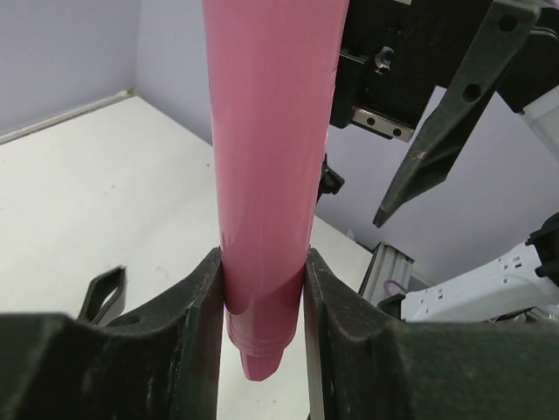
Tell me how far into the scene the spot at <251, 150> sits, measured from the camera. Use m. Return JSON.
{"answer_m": 0.088}
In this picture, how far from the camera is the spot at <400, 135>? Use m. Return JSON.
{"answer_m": 0.239}
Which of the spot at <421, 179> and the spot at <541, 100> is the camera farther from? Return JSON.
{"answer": "spot at <541, 100>"}
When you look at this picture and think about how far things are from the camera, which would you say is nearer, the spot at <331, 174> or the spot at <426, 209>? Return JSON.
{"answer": "spot at <331, 174>"}
